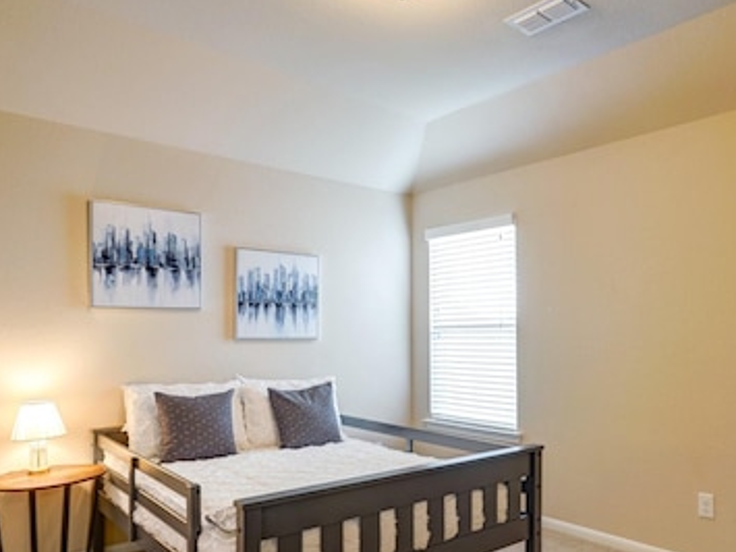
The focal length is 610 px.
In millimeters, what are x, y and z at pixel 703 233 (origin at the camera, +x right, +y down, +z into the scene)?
(1708, -220, 2887)

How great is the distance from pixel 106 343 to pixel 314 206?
5.06 feet

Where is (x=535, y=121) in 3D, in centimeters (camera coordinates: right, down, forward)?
(99, -90, 351)

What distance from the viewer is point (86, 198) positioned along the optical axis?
11.6 feet

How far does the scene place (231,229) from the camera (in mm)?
3972

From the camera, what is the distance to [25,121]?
11.1 feet

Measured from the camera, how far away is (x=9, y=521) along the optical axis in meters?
3.20

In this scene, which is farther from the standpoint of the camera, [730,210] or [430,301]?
[430,301]

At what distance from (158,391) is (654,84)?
301cm

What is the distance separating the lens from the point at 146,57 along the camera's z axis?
3.23 metres

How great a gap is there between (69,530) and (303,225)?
219 cm

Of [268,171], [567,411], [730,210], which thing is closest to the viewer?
[730,210]

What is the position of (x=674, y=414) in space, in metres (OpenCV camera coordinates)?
(1.60, 0.72, 2.93)

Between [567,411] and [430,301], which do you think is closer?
[567,411]

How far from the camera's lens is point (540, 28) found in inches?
107

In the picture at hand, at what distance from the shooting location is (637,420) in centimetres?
310

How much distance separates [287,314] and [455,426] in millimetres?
1420

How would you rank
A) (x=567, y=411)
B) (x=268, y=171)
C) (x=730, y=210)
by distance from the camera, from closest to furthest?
1. (x=730, y=210)
2. (x=567, y=411)
3. (x=268, y=171)

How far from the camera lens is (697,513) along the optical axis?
9.15 feet

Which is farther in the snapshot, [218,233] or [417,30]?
[218,233]

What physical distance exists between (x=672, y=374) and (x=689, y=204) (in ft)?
2.92

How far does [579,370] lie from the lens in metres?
3.43

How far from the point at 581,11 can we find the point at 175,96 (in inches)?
83.4
